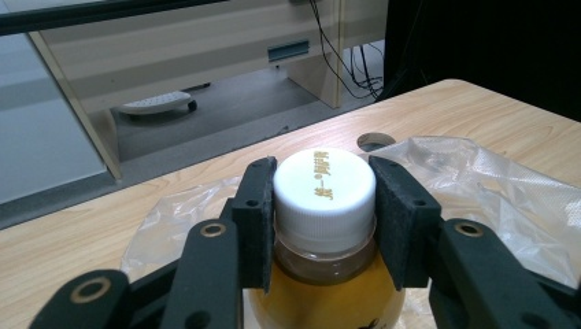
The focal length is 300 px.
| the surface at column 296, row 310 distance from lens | 3.1in |
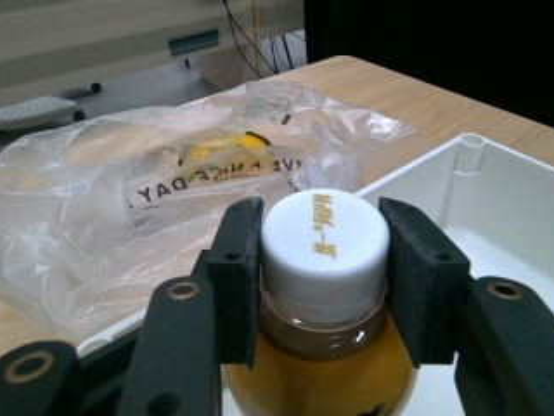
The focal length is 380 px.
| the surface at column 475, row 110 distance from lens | 19.3in |
